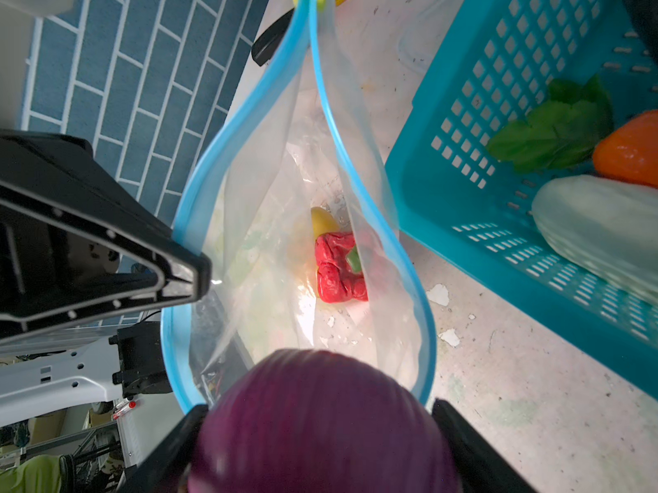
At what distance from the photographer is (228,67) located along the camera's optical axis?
0.537 meters

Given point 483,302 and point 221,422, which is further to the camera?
point 483,302

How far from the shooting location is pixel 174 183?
1.894 feet

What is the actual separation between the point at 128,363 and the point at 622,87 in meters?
0.515

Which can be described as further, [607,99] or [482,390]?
[482,390]

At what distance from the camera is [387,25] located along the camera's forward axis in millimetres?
322

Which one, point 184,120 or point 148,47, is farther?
point 184,120

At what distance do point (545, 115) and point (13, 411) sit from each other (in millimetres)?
549

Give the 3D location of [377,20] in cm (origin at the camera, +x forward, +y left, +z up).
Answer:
(33.2, -5.4, 24.2)

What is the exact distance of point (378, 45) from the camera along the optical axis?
327 mm

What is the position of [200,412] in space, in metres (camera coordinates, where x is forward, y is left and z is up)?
(0.084, 0.041, -0.049)

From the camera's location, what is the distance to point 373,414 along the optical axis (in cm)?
6.5

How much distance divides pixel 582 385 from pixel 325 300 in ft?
0.625

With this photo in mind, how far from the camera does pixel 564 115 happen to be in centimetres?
18.3

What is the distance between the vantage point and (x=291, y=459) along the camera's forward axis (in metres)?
0.058

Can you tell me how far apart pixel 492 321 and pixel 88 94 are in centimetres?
61.0

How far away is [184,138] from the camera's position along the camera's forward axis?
548 millimetres

